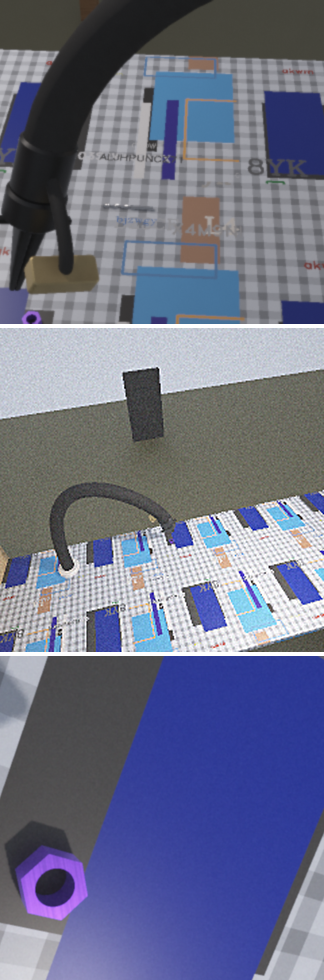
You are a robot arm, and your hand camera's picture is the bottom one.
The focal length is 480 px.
How much distance separates the camera from point <277, 751>? Give it in cm. Round it. -> 18 centimetres.
How much distance separates the camera from point <132, 903>? Give it in cm. Round it. -> 17 centimetres.
Say the depth of the nut located at <62, 896>. Give it in cm. Round it. -> 15 centimetres.
Tell me the distance between the camera and point <160, 910>. Give it in cm. Round it. -> 17 centimetres.
